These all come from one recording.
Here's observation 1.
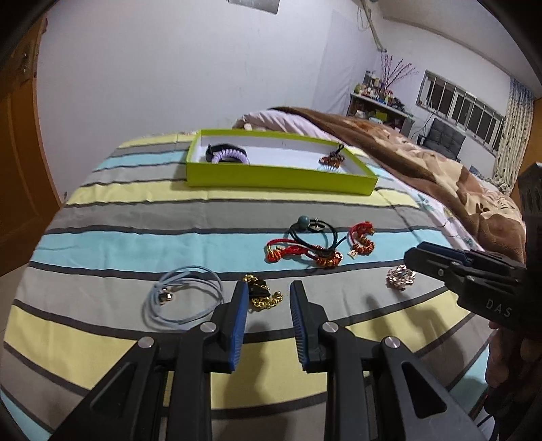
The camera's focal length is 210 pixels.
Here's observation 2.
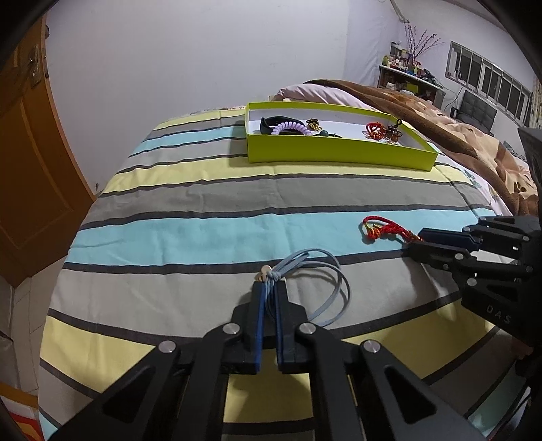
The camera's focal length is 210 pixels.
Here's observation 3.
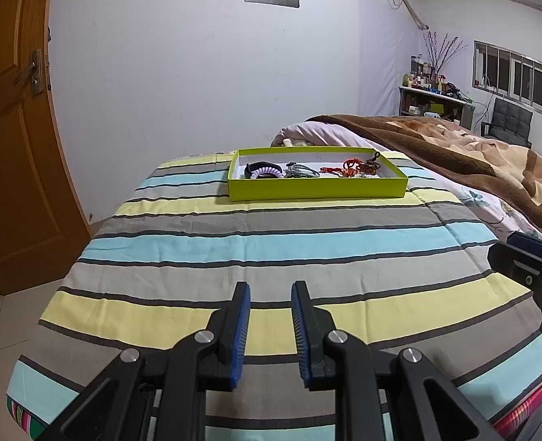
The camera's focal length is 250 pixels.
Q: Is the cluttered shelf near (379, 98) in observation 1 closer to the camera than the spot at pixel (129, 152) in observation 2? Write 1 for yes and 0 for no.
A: 0
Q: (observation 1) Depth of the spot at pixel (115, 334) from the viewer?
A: 10.5 centimeters
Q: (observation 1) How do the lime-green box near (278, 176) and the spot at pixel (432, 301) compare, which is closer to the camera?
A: the spot at pixel (432, 301)
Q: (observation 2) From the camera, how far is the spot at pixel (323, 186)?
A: 19.7 centimeters
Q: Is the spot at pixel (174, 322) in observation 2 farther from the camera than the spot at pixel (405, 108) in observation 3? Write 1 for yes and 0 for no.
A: 0
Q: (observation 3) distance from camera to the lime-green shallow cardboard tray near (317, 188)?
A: 34.7 centimeters
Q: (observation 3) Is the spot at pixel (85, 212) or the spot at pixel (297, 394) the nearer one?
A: the spot at pixel (297, 394)
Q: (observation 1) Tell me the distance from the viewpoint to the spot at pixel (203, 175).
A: 23.6 centimeters
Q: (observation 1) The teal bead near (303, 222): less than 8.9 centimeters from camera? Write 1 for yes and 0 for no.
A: 0
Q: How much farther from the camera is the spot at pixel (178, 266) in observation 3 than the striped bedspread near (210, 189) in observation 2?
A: 5.0 centimeters
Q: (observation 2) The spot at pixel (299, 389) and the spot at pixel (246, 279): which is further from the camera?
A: the spot at pixel (246, 279)
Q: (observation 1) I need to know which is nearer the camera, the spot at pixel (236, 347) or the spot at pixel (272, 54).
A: the spot at pixel (236, 347)
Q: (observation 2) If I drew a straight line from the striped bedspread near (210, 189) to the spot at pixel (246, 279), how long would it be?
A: 10.2 centimeters
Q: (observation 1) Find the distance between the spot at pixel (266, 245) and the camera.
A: 19.3 centimeters
